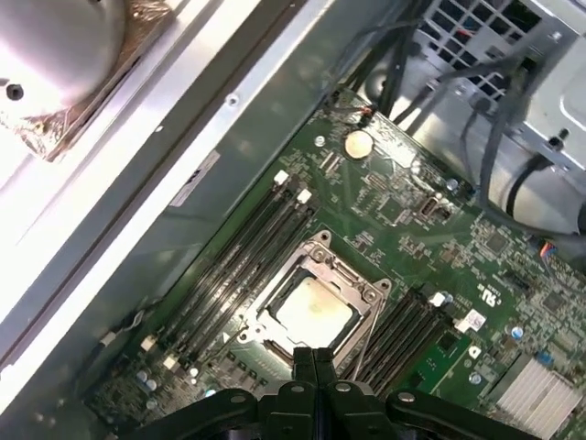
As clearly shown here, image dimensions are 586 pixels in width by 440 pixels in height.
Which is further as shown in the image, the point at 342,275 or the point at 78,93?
the point at 78,93

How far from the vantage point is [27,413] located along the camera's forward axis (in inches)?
7.22

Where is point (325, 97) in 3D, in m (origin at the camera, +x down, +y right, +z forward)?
(-0.090, 0.025, 0.259)

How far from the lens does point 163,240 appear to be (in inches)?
7.16

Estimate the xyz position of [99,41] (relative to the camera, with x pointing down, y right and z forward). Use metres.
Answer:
(-0.136, -0.143, 0.269)

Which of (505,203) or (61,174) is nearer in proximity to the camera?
(505,203)

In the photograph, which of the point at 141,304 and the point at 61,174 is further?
the point at 61,174

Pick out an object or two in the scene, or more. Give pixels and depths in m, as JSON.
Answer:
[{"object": "cpu cover", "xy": [348, 275], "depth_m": 0.257}]

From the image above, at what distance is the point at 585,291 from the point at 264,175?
247mm

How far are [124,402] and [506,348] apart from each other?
0.920 feet

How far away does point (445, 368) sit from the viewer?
229mm

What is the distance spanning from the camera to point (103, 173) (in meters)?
0.296

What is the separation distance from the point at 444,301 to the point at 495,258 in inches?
2.05

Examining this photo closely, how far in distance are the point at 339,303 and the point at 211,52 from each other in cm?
22.3

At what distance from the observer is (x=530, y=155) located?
27.4 cm

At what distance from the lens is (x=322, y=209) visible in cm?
26.5

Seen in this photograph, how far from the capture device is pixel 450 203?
0.262m

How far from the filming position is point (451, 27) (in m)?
0.237
